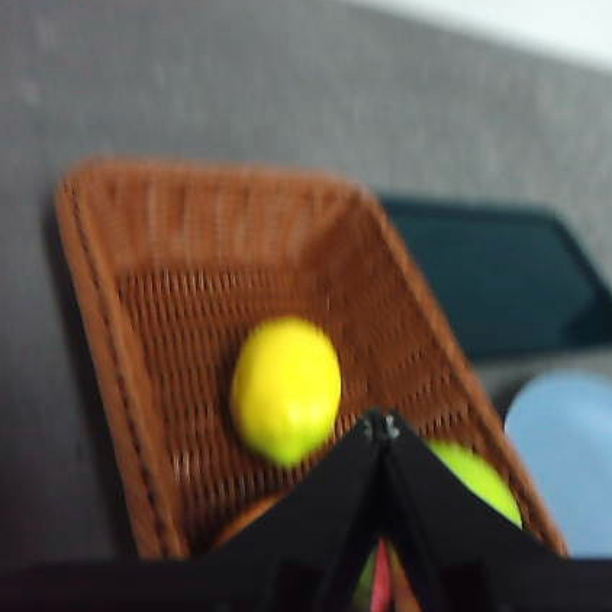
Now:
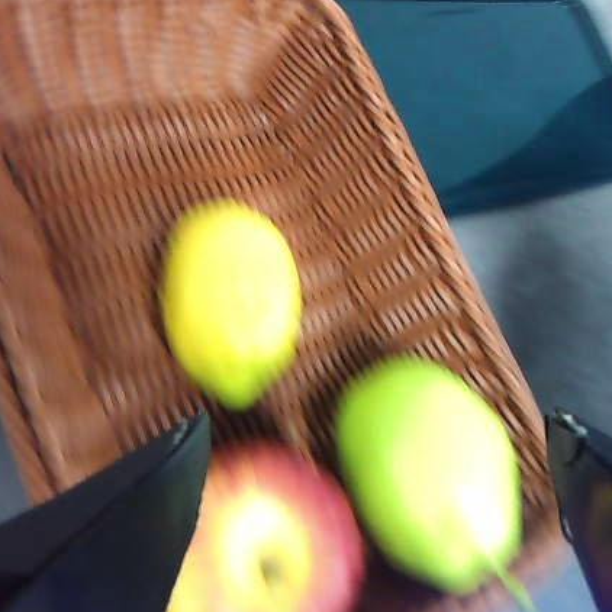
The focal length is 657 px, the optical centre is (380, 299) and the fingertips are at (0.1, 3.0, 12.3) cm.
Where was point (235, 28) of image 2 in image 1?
[297, 214]
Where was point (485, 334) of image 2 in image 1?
[495, 436]
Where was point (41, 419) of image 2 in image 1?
[149, 454]
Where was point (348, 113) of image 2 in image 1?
[381, 274]
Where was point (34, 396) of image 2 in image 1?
[145, 438]
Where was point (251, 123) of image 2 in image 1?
[303, 280]
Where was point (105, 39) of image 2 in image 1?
[203, 213]
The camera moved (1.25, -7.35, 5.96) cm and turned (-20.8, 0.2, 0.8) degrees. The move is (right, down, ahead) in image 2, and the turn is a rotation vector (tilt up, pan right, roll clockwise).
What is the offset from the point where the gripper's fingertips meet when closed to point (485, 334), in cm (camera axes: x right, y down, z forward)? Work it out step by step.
Match in image 1: (495, 436)
Lens distortion: small
Corrected for the turn = (495, 436) rotated by (20.8, -0.2, -0.8) degrees = (492, 193)
Shift in y = 193 - 334 = -141 px
Pixels from centre = 193 - 299 = -106 px
Depth = (focal length · move down - pixels from centre · move ahead) / shift = (657 · (-7.35) - (-106) · 5.96) / (-141) = (-4828.95 - (-631.76)) / (-141) = -4197.19 / (-141) = 29.8 cm
Right of the camera = (x - centre x) · depth / focal length = (485 - 380) · 29.8 / 657 = 4.8 cm
Down from the camera = (y - centre y) · depth / focal length = (334 - 299) · 29.8 / 657 = 1.6 cm
From the fingertips = (right, down, depth) - fingertips = (4.8, 1.6, 29.8) - (0.1, 3.0, 12.3) = (4.7, -1.4, 17.5) cm
Is that point where the fingertips would close? no
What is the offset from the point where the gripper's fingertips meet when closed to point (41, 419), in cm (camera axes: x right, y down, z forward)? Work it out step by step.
Match in image 1: (149, 454)
Lens distortion: small
Corrected for the turn = (149, 454) rotated by (20.8, -0.2, -0.8) degrees = (151, 215)
Shift in y = 215 - 419 = -204 px
Pixels from centre = 215 - 299 = -84 px
Depth = (focal length · move down - pixels from centre · move ahead) / shift = (657 · (-7.35) - (-84) · 5.96) / (-204) = (-4828.95 - (-500.64)) / (-204) = -4328.31 / (-204) = 21.2 cm
Right of the camera = (x - centre x) · depth / focal length = (41 - 380) · 21.2 / 657 = -10.9 cm
Down from the camera = (y - centre y) · depth / focal length = (419 - 299) · 21.2 / 657 = 3.9 cm
From the fingertips = (right, down, depth) - fingertips = (-10.9, 3.9, 21.2) - (0.1, 3.0, 12.3) = (-11.0, 0.9, 8.9) cm
Is that point where the fingertips would close? no
